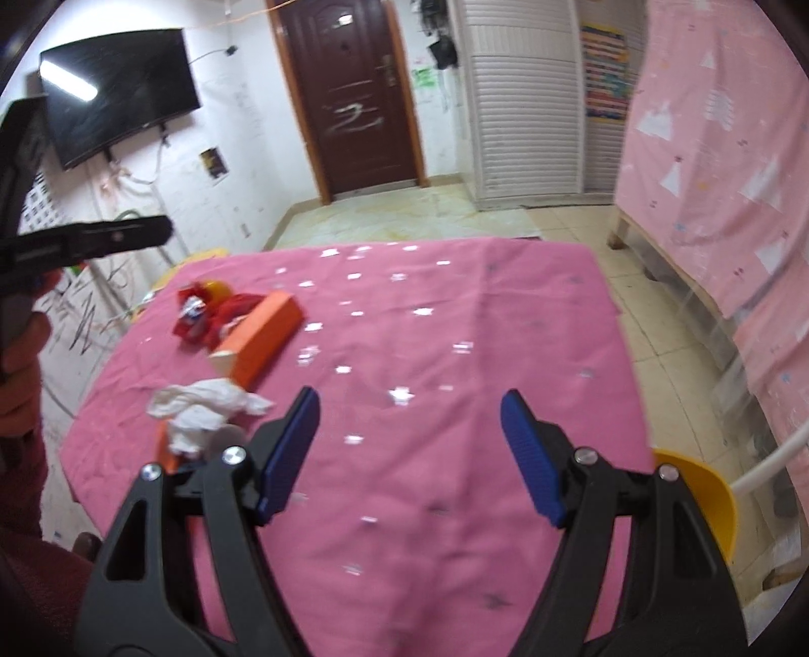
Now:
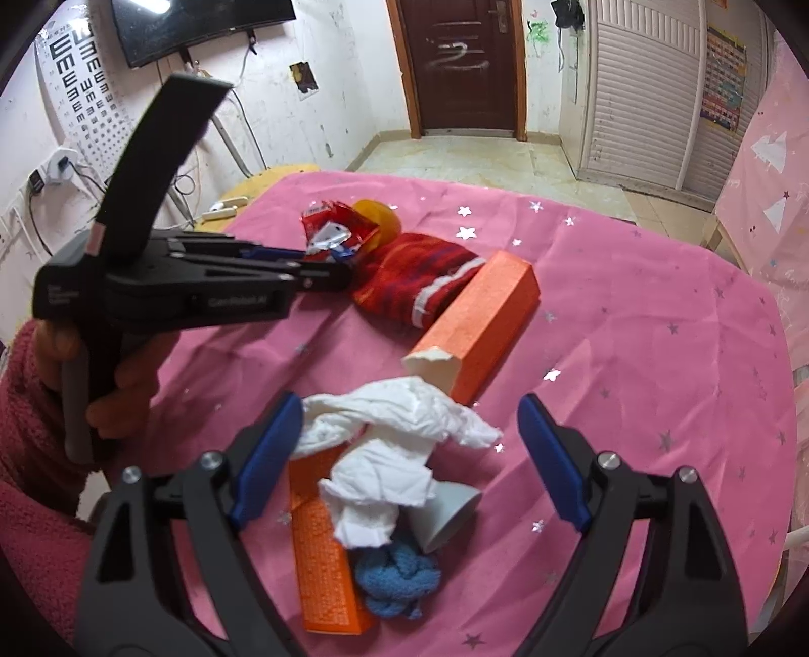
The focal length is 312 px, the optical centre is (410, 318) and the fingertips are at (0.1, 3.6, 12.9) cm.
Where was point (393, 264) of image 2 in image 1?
[219, 315]
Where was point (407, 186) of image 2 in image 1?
[250, 261]
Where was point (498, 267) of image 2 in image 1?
[268, 302]
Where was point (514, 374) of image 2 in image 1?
[283, 368]
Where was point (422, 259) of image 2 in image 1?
[234, 308]
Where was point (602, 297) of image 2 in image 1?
[363, 303]
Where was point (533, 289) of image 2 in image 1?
[296, 310]
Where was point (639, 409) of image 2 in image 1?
[373, 375]
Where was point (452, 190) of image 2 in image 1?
[276, 257]
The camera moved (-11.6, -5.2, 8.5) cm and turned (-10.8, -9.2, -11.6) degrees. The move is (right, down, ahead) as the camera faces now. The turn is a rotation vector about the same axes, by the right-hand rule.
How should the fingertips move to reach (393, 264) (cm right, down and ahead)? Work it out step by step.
In image 1: (219, 315)
Lens distortion: too large to triangulate
Depth by eye: about 18.6 cm
Right of the camera = (x - centre x) * depth / focal length = (393 - 410) * 18.6 / 312 = -1.0 cm
Down from the camera = (y - centre y) * depth / focal length = (264 - 318) * 18.6 / 312 = -3.2 cm
Offset = (right, down, depth) - fingertips = (-1.0, -3.2, 18.6) - (0.1, 3.6, 12.9) = (-1.1, -6.8, 5.7) cm
If I closed now, would that point be between the fingertips? no
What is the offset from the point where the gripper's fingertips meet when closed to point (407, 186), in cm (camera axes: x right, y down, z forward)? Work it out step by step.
In image 1: (250, 261)
Lens distortion: too large to triangulate
Depth by eye: about 27.8 cm
Right of the camera: about -0.2 cm
Down from the camera: about -12.5 cm
Offset = (right, down, depth) - fingertips = (-0.2, -12.5, 27.8) - (0.1, 3.6, 12.9) = (-0.3, -16.1, 14.9) cm
If I closed now, would that point be between the fingertips? no
